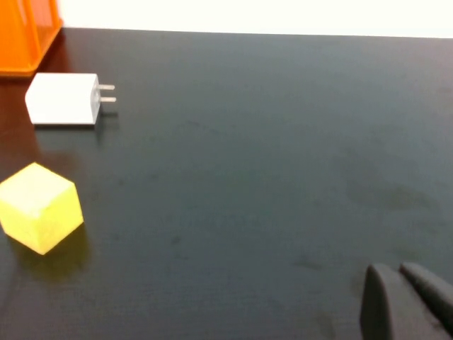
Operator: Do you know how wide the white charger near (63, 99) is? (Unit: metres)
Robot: 0.046m.
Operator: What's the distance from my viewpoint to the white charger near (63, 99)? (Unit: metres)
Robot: 0.369m.
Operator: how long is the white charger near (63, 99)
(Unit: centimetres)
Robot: 7.7cm.
